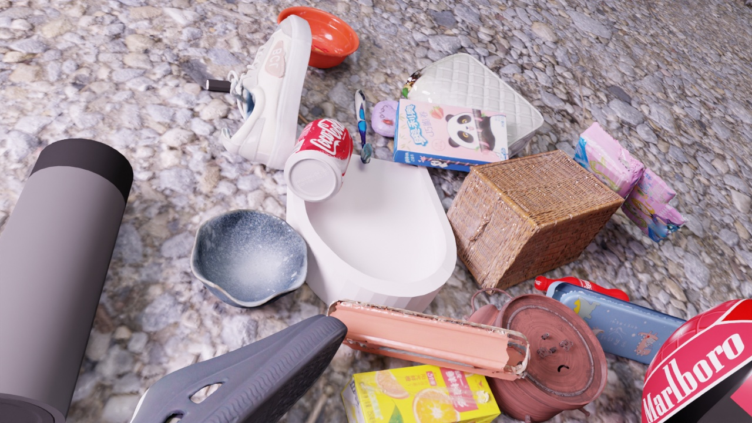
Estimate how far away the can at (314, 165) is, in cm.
60.7
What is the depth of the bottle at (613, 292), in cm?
66.6
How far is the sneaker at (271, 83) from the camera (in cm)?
67.9
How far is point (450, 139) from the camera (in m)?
0.722
